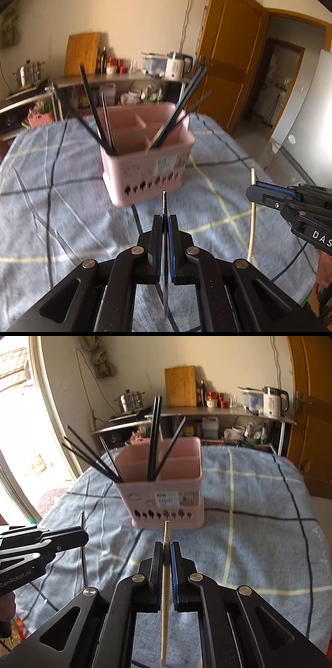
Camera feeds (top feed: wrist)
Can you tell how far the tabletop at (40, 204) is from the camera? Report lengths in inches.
9 in.
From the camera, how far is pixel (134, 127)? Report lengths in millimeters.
279 mm.
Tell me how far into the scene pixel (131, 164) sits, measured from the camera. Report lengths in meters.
0.22 m.
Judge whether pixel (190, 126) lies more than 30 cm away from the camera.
Yep.
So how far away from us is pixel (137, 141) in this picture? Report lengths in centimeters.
25 cm.
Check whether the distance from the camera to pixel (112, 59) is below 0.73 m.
Nope.
